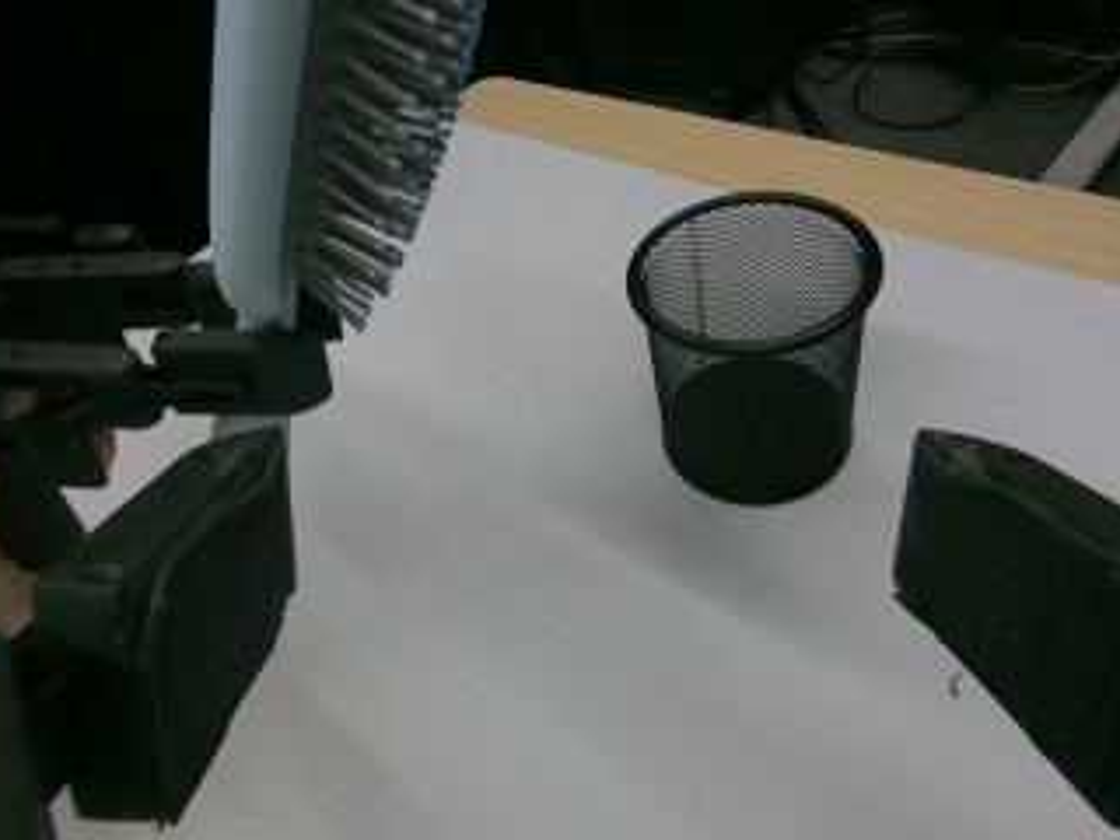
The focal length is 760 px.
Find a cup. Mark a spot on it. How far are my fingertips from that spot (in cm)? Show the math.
Where the fingertips would meet: pixel (587, 462), depth ~ 11.2 cm
Cup: pixel (757, 271), depth ~ 32.2 cm
Ahead = object depth - fingertip depth = 32.2 - 11.2 = 21.0 cm
Right of the fingertips ~ 8.9 cm
Down from the fingertips ~ -6.9 cm
Total distance = sqrt(ahead**2 + right**2 + down**2) = sqrt(21.0**2 + 8.9**2 + (-6.9)**2) = 23.8 cm
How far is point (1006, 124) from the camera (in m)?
1.471
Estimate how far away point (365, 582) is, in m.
0.347
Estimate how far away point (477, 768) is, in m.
0.282
